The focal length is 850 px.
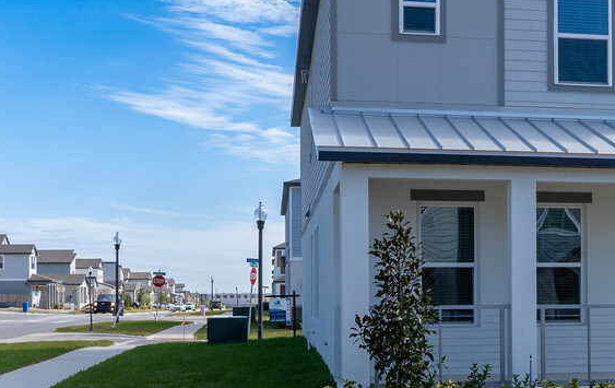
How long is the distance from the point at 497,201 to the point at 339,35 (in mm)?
3321

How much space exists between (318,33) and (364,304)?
7347mm

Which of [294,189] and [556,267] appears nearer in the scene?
[556,267]

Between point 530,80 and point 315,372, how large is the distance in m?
5.89

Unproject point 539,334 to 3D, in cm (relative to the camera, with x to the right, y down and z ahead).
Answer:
(325, 197, 1199)

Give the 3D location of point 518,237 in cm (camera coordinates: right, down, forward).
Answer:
(266, 55, 1075)

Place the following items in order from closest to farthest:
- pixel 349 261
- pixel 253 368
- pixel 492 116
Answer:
pixel 349 261 < pixel 492 116 < pixel 253 368

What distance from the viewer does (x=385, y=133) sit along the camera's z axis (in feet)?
35.8

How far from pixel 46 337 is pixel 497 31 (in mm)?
23597

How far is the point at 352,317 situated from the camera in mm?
10273

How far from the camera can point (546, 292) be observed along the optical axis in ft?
40.9

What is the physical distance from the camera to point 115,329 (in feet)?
121

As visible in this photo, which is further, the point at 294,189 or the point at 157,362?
the point at 294,189

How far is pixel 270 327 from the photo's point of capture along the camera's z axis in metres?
35.7

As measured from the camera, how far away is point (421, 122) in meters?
11.6

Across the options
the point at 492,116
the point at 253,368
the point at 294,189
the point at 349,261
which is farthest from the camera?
the point at 294,189

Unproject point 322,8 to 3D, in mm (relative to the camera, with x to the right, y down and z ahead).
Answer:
(265, -3210, 14718)

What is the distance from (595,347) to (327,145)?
18.0ft

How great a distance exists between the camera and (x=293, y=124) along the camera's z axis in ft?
92.1

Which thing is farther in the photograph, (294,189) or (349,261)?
(294,189)

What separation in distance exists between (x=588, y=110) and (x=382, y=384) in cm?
553

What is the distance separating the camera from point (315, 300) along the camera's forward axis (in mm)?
19716

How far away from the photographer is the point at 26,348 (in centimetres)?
2410
